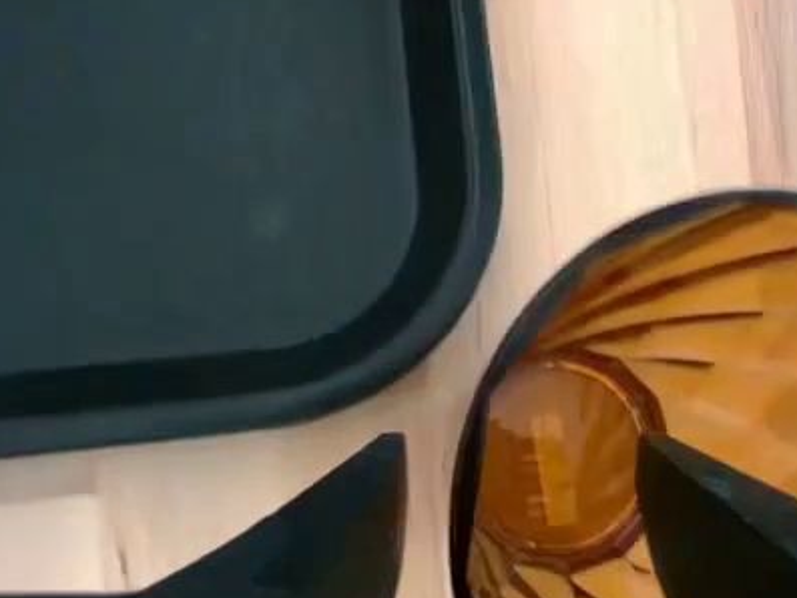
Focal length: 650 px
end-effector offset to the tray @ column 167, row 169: 9.9 cm left, 3.8 cm up, 10.0 cm forward
